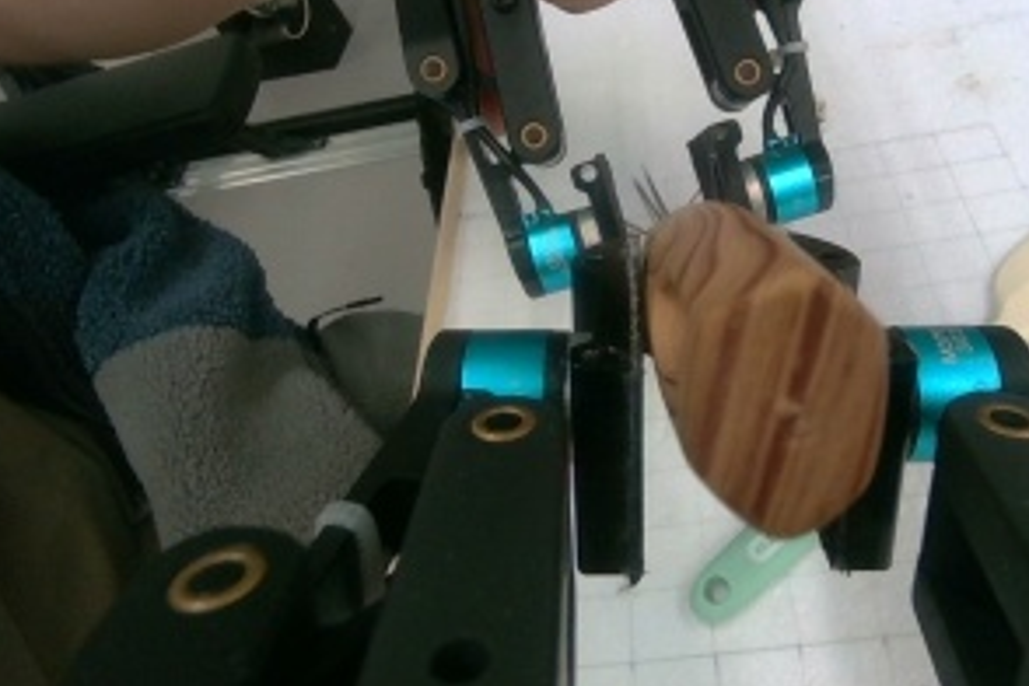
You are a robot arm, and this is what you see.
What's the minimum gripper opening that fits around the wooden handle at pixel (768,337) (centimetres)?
2.1 centimetres

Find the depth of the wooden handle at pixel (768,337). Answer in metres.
0.073 metres

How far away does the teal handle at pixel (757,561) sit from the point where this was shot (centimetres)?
22.4 centimetres

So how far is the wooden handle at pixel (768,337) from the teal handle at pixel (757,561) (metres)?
0.173 metres

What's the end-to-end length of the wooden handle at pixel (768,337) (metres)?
0.032 metres

